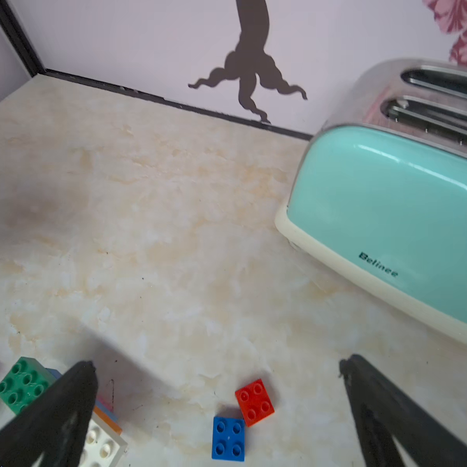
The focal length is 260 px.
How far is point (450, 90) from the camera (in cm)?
29.0
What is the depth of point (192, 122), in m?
0.596
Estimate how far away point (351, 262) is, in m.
0.327
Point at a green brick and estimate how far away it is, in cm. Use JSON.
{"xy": [27, 380], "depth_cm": 25.0}
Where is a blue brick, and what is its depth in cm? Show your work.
Position in the image: (227, 427)
Edges: (213, 438), (244, 440)
Span in pixels = sqrt((244 - 213)^2 + (440 - 438)^2) = 31 px
True span: about 3.2 cm
Depth = focal length * true span / span in pixels = 260 * 3.2 / 31 = 26.8 cm
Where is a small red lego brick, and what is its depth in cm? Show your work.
Position in the image: (253, 399)
Edges: (240, 408), (268, 396)
Span in pixels = sqrt((268 - 240)^2 + (408 - 396)^2) = 30 px
True span: about 3.2 cm
Depth = focal length * true span / span in pixels = 260 * 3.2 / 30 = 27.7 cm
